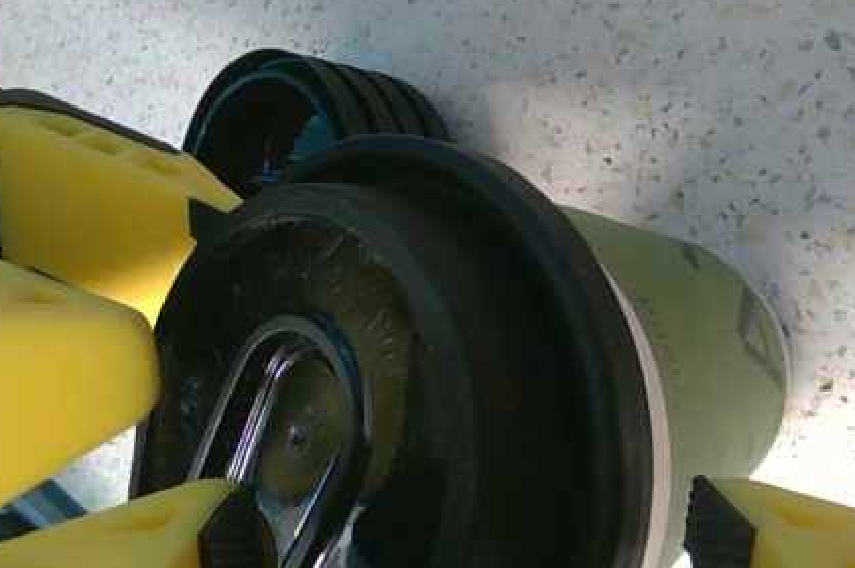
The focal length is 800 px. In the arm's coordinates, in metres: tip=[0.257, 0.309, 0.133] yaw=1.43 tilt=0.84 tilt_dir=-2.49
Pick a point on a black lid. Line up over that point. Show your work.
Black lid: at (415, 416)
Where the gripper would land: (471, 518)
Gap right in the image ≈ -0.007 m
Gap up in the image ≈ 0.012 m
Image right, in the arm's axes = (cos(yaw), sin(yaw)) = (cos(1.43), sin(1.43)) = (0.140, 0.990)
Image up, in the arm's axes = (-sin(yaw), cos(yaw)) = (-0.990, 0.140)
Move = gap right × image right + gap up × image up = -0.007 × (0.140, 0.990) + 0.012 × (-0.990, 0.140) = (-0.013, -0.005) m
Target = tip + move = (0.257, 0.309) + (-0.013, -0.005) = (0.244, 0.304) m
Distance to move = √((-0.013)² + (-0.005)²) = 0.014 m
Lined up before the move (within 0.02 m)? 0.014 < 0.02, so yes
